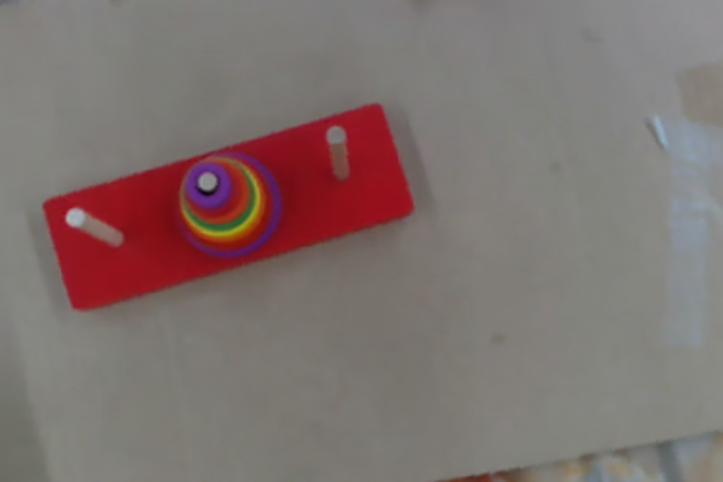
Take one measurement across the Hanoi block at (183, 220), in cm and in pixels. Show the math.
Real size ≈ 17.6 cm
Edge pixels: (58, 258), (396, 158)
Size in the image = √((396 − 58)² + (258 − 158)²) = 352 px
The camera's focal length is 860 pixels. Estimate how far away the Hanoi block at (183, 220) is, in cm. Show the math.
Distance = focal length × real size / size in the image = 860 × 17.6 / 352 = 43.0 cm
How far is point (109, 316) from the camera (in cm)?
44.0
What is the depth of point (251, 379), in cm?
43.9
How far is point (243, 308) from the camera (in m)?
0.44
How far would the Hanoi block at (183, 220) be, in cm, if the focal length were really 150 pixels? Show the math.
Distance = focal length × real size / size in the image = 150 × 17.6 / 352 = 7.5 cm
